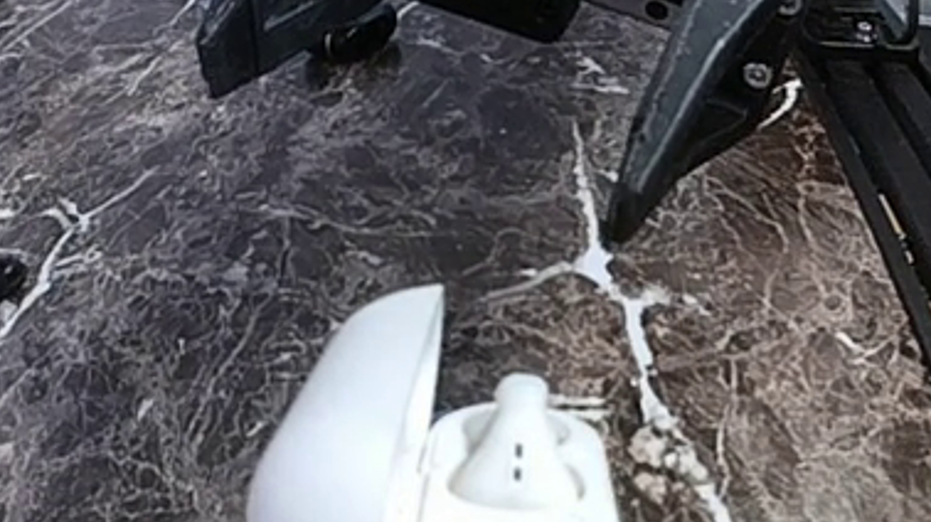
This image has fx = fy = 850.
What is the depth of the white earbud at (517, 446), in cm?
10.1
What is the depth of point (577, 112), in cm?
39.2
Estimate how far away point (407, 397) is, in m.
0.09
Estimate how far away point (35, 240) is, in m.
0.33
